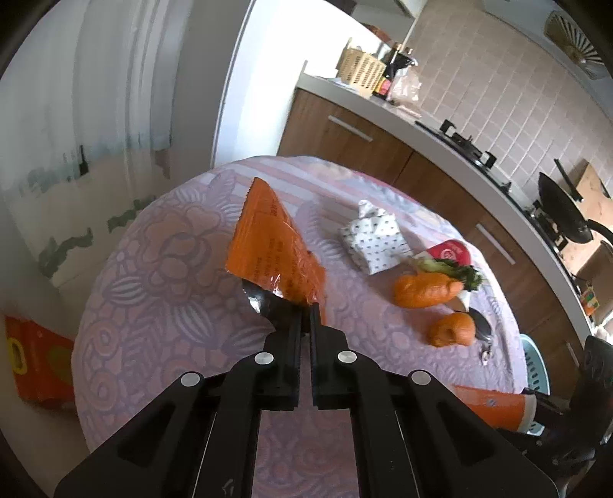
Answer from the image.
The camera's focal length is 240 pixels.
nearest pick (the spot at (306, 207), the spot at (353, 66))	spot at (306, 207)
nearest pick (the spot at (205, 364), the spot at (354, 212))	spot at (205, 364)
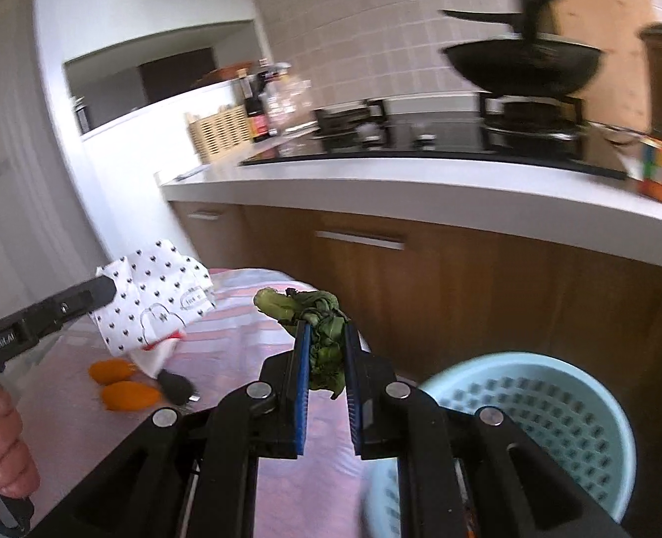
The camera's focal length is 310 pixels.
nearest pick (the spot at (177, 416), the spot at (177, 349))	spot at (177, 416)
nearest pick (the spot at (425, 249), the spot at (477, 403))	spot at (477, 403)
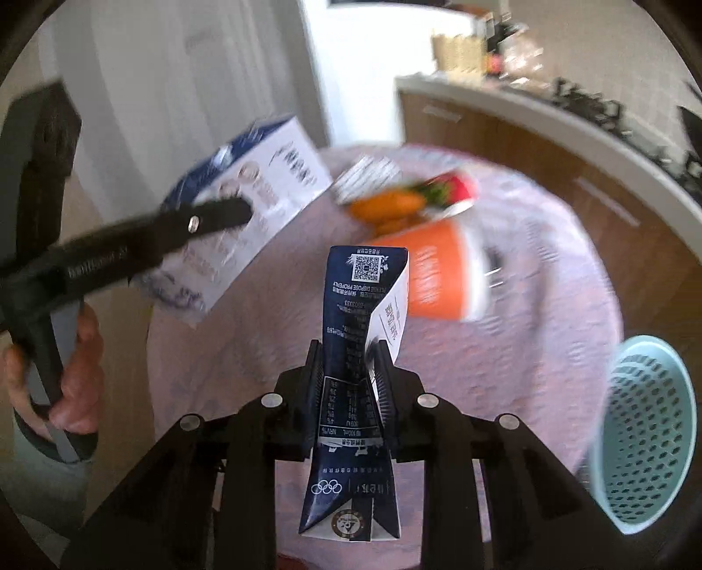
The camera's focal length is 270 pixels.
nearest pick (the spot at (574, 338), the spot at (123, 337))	spot at (574, 338)
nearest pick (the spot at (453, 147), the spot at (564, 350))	spot at (564, 350)
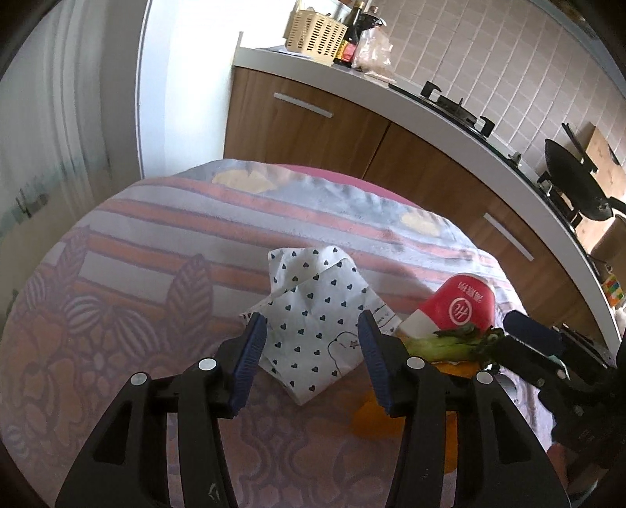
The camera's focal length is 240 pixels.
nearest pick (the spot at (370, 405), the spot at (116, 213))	spot at (370, 405)
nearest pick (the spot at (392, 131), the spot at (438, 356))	spot at (438, 356)
